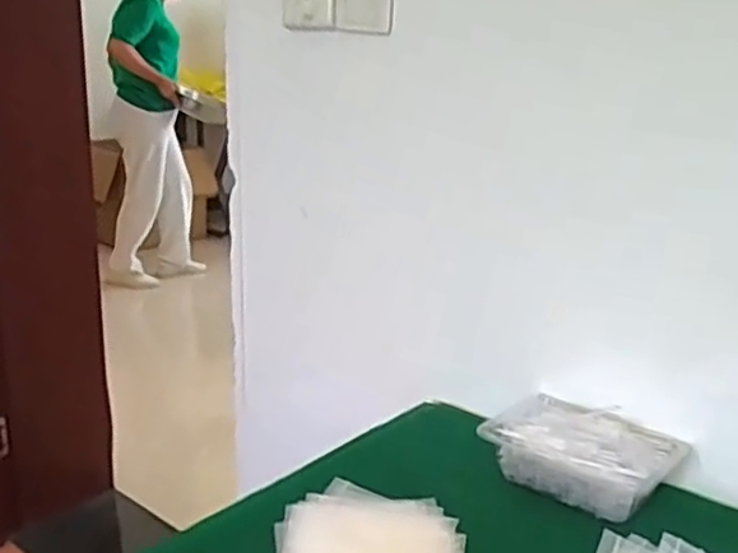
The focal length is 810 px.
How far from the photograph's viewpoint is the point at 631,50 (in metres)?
0.876

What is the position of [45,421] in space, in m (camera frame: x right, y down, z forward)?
(-0.730, 0.327, 1.870)

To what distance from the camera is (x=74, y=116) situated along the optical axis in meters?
1.807

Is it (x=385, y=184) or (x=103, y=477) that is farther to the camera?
(x=103, y=477)

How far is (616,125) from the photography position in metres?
0.897

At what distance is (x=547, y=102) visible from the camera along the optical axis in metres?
0.924

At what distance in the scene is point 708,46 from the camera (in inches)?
32.85

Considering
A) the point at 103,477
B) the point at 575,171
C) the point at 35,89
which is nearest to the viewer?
the point at 575,171

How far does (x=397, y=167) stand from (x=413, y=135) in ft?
0.141

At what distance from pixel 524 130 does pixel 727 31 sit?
0.239 meters

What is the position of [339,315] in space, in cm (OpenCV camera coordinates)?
(-3.7, 5.0, 103.3)

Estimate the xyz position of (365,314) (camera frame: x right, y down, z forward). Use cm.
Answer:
(-0.5, 4.7, 102.2)

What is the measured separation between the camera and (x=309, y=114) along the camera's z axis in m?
1.006

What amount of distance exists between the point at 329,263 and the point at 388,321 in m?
0.105

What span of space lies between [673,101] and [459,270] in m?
0.309

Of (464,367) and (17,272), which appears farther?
(17,272)

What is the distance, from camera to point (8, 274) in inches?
69.66

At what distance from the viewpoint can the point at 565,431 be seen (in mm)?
786

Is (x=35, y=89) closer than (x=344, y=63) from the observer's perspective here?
No

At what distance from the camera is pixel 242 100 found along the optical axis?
106.7 cm

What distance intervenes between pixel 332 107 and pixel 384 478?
0.450 metres

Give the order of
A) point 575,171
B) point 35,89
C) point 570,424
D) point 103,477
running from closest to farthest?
1. point 570,424
2. point 575,171
3. point 35,89
4. point 103,477

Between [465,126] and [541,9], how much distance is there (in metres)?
0.155
